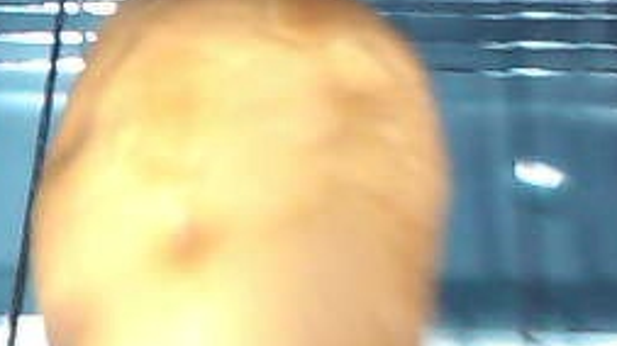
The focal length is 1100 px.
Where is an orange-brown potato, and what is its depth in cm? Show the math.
Pixel: (247, 186)
Edges: (38, 203), (438, 260)
Apparent size = √((438 - 38)² + (260 - 203)²) = 404 px
True size ≈ 6.1 cm
Distance = focal length · true size / apparent size = 1100 · 6.1 / 404 = 16.6 cm
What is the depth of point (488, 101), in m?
0.269
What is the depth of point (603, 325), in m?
0.246
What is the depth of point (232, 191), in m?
0.151
